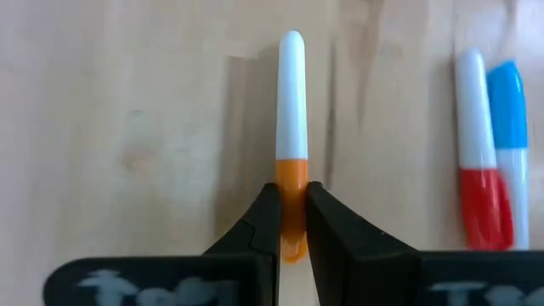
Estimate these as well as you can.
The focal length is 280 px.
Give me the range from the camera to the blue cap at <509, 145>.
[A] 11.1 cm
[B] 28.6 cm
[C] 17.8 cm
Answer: [A]
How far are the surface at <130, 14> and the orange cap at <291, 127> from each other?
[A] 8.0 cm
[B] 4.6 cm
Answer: [A]
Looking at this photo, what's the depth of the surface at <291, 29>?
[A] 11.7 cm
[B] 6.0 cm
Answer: [A]
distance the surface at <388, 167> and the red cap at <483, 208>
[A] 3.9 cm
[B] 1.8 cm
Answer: [A]
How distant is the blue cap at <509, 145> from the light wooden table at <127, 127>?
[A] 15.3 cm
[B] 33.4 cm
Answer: [A]
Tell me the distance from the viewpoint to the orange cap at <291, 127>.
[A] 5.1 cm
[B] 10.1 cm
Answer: [B]
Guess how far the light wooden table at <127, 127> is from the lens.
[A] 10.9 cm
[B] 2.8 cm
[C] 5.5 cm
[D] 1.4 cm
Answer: [A]
